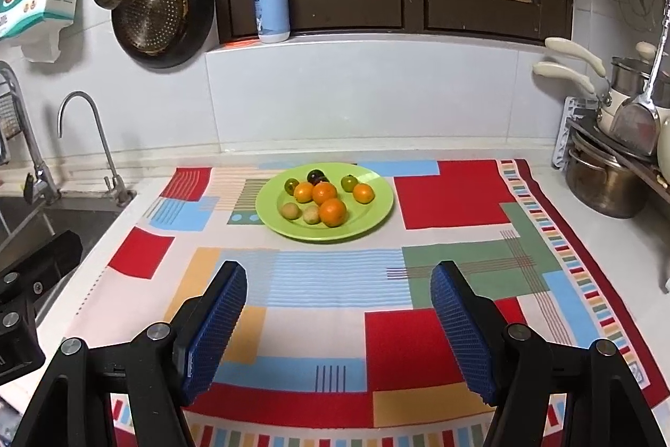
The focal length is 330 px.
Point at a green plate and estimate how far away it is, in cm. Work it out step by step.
Location: (362, 218)
Edges: (256, 202), (393, 202)
Size in the image = 393 - 256 = 137 px
Real size: about 21.8 cm
Distance = focal length * real size / size in the image = 330 * 21.8 / 137 = 52.5 cm
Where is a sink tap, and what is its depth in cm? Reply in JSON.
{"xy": [120, 193], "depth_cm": 56.8}
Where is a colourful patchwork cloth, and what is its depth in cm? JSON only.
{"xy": [338, 393], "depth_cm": 25.7}
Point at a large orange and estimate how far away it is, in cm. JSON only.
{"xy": [332, 210], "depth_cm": 45.9}
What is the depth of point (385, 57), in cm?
54.2
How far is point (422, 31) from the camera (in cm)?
57.7
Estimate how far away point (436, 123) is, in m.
0.603
